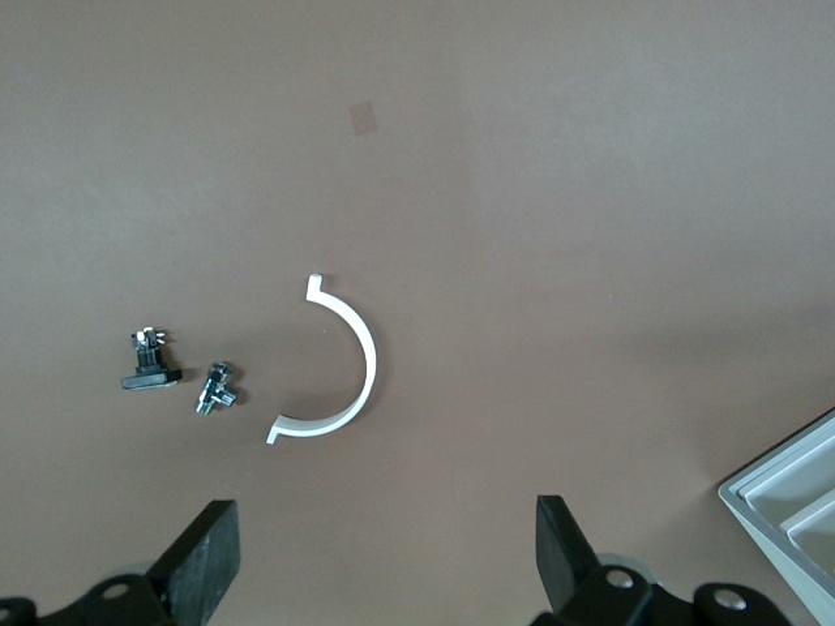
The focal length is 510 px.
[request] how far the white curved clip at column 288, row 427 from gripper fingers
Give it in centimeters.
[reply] Approx. 42.3 cm.
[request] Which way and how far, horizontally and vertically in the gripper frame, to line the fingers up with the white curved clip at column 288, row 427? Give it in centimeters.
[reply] Left 13.7 cm; down 9.2 cm.
